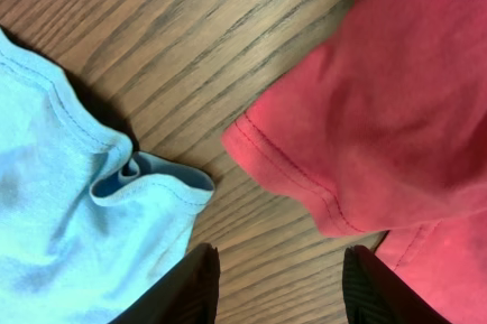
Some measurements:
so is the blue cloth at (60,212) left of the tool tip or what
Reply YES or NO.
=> YES.
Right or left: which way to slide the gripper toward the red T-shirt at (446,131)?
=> right
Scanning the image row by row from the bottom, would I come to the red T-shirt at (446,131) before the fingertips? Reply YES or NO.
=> NO.
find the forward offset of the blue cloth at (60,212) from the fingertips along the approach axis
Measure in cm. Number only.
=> 8.2
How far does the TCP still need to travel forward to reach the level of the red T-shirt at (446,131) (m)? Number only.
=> 0.057
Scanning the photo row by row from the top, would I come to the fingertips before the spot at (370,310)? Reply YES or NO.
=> YES.
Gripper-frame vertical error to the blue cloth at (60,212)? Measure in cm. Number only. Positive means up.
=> -4.6
